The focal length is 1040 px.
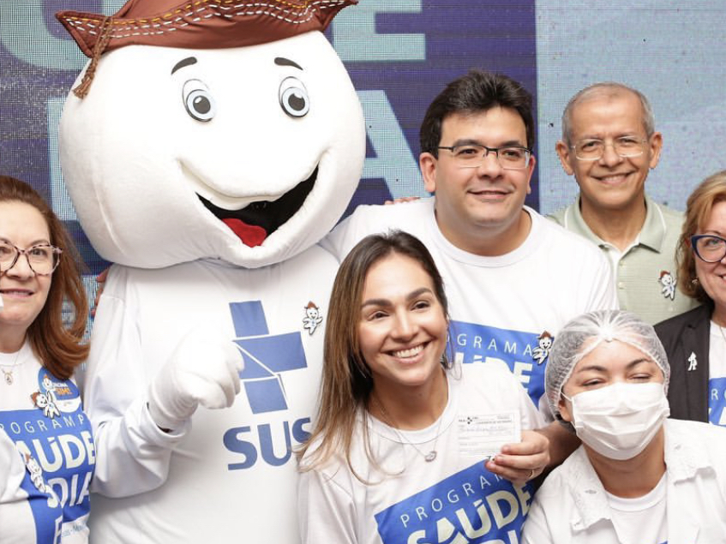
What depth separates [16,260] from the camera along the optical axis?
7.84 feet

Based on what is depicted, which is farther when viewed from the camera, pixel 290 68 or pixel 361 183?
pixel 361 183

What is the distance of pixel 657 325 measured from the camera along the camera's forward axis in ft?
9.16

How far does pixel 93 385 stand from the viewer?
2.57 m

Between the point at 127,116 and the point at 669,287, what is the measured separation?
158 centimetres

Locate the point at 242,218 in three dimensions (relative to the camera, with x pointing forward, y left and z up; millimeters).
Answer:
(2554, 295, 130)

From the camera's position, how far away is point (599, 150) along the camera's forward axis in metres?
3.00

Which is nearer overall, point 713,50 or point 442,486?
point 442,486

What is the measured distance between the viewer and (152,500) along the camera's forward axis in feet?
8.28

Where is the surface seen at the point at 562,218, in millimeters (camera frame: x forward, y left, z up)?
(3182, -613, 163)

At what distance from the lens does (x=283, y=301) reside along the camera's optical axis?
2.62 m

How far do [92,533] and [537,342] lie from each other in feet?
3.98

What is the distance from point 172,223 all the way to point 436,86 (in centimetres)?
147

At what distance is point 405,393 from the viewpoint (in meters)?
2.42

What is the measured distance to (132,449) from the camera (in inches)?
94.9

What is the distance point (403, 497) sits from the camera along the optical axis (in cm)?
232

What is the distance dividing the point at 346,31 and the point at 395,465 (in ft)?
5.94

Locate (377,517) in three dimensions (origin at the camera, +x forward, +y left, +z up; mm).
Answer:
(2319, -33, -547)

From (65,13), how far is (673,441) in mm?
1780

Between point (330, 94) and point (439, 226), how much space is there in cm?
47
